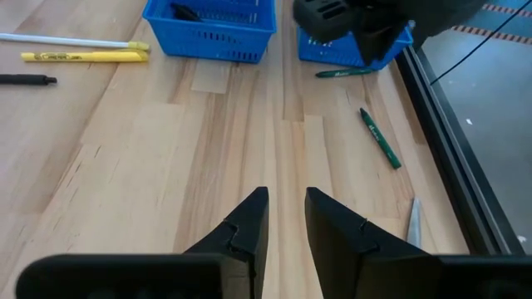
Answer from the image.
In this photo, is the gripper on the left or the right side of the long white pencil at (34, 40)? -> Right
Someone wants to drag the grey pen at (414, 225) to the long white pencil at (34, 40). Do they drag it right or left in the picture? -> Left
